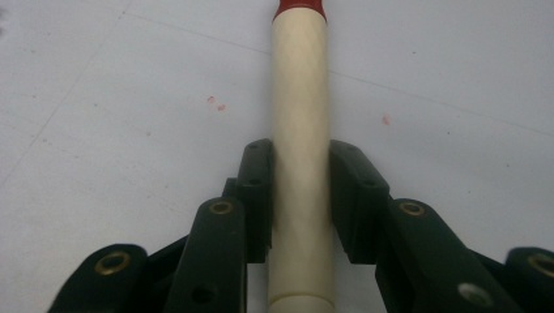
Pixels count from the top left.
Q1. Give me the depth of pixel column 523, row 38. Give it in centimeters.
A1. 14.1 cm

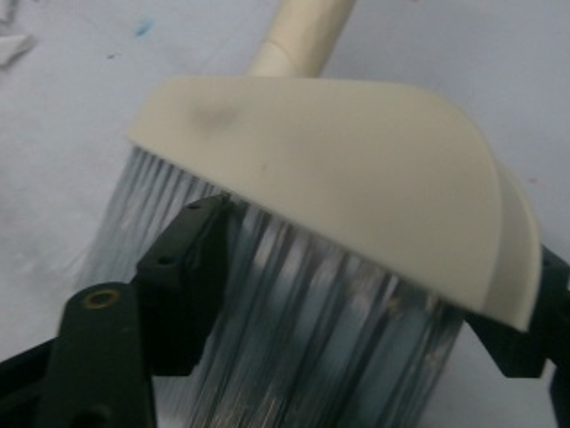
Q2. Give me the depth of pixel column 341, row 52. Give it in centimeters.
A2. 17.8 cm

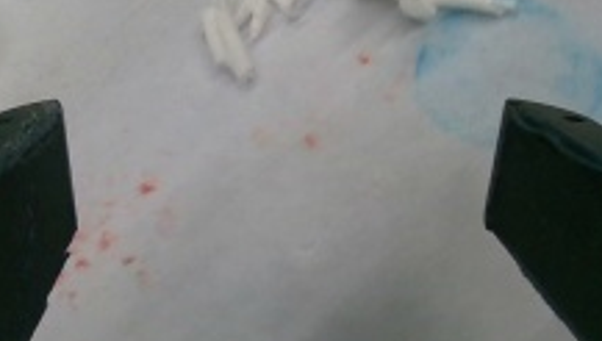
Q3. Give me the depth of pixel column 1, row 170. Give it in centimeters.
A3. 8.1 cm

